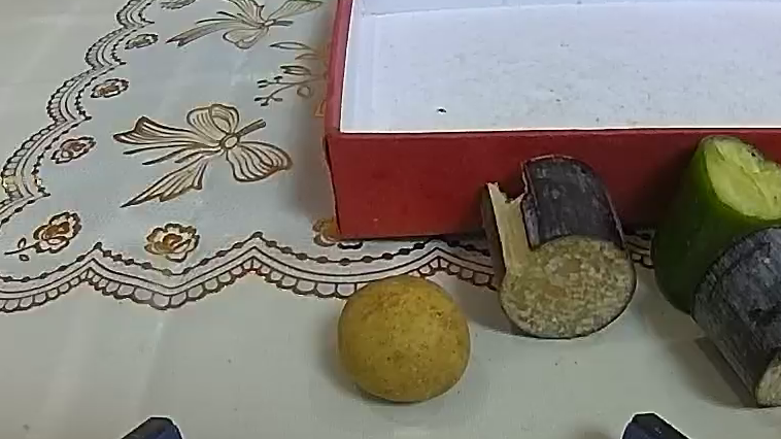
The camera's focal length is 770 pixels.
With the shallow red box at column 685, row 57 as the fixed target, is the round tan fruit at column 403, row 339 moved down or up in the image? Answer in JSON.
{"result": "up"}
Compared with the round tan fruit at column 403, row 339, which side is the shallow red box at column 685, row 57 on in the image, left or right? Answer in JSON.
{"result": "right"}
Would a finger opening of 1.8 centimeters be wide enough for the round tan fruit at column 403, row 339? Answer in JSON.
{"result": false}
